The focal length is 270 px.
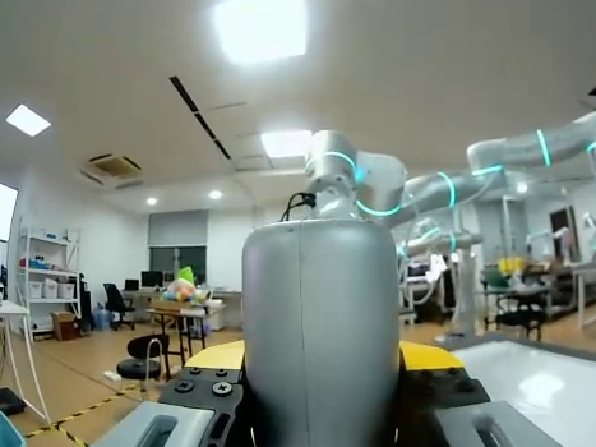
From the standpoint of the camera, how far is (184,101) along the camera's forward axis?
2.27 m

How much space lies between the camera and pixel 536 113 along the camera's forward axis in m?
2.06

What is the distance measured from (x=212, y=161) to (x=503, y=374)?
3.85 metres

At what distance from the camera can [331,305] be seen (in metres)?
0.07

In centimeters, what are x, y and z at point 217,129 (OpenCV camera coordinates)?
(-93.0, -105.6, 285.2)

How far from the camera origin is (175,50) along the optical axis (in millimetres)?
1623

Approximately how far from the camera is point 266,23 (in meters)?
1.44

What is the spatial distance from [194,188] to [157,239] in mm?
1775

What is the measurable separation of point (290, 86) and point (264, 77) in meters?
0.26

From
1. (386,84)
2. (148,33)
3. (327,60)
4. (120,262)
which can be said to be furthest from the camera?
(120,262)

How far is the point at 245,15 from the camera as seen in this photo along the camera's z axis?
135.6cm

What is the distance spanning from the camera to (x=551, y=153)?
0.46m

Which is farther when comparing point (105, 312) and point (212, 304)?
point (105, 312)

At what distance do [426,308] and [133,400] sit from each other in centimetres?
459.1

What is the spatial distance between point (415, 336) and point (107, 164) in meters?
5.05

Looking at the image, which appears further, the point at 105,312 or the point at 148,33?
the point at 105,312

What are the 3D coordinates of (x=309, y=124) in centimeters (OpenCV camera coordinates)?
(11.0, -110.0, 287.0)

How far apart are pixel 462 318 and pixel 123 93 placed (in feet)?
11.92

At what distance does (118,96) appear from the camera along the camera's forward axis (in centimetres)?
196.6

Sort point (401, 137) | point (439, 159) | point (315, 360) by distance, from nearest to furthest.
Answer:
point (315, 360) < point (401, 137) < point (439, 159)

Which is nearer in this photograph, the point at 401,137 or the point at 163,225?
the point at 401,137

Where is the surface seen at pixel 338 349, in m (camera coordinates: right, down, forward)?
(0.010, 0.034, 0.067)

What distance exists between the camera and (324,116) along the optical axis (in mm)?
2720
